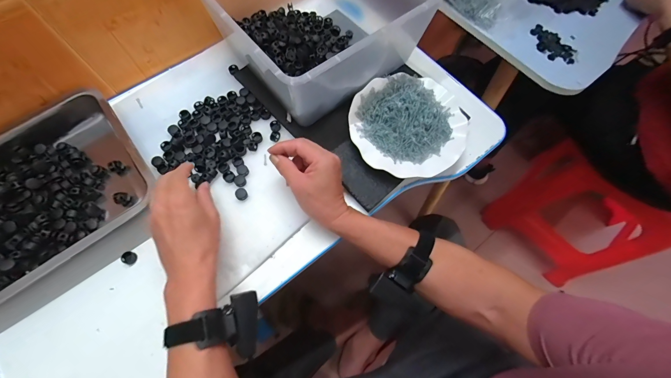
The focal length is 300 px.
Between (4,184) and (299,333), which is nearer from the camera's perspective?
(4,184)

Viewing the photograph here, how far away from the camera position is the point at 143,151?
465 mm

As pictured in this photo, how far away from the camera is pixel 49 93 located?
0.46 m

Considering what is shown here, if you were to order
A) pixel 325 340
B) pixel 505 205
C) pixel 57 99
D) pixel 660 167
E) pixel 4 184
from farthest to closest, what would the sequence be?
pixel 505 205 → pixel 325 340 → pixel 660 167 → pixel 57 99 → pixel 4 184

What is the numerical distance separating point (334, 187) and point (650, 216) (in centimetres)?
80.1

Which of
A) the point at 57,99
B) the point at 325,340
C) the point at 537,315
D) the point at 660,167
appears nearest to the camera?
the point at 537,315

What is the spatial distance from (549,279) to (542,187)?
0.33 metres

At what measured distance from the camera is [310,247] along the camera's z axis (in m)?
0.44

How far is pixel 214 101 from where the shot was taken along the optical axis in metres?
0.51

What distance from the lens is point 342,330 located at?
95.2 centimetres

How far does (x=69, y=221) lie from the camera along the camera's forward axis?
1.385 feet

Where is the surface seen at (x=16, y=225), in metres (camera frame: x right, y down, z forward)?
(-0.435, 0.050, 0.408)

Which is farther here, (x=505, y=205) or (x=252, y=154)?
(x=505, y=205)

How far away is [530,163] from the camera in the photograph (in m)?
1.17

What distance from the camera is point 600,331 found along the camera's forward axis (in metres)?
0.27

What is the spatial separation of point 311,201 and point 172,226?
0.16 metres

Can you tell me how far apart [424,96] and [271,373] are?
1.967 ft

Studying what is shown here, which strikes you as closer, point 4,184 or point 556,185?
point 4,184

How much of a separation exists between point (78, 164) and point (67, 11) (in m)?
0.21

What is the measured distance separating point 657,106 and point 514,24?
0.938 feet

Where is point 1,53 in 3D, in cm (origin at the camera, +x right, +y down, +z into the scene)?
(-43.9, -17.8, 39.3)

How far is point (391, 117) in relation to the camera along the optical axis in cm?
47.2

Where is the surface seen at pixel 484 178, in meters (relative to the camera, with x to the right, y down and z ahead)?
(0.571, -0.040, 1.144)
